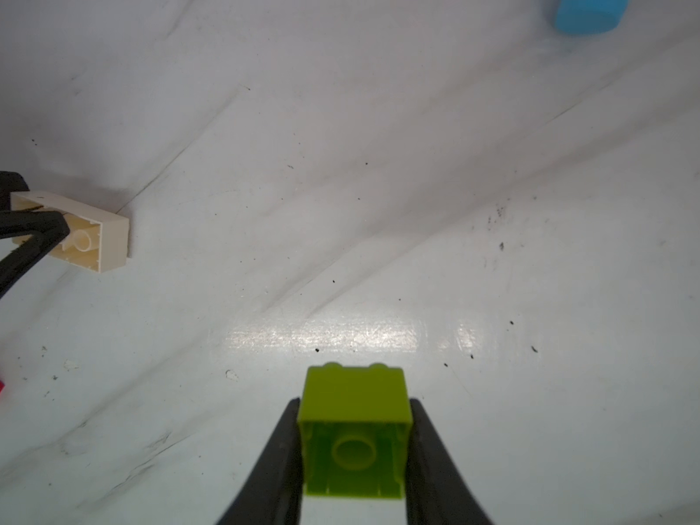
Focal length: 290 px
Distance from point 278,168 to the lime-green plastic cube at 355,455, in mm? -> 144 mm
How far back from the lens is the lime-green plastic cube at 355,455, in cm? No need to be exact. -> 9 cm
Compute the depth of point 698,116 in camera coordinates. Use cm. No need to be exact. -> 14 cm
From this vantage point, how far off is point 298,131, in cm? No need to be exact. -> 17 cm
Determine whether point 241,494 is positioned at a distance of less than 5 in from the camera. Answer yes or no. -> Yes
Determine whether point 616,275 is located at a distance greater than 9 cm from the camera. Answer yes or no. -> Yes
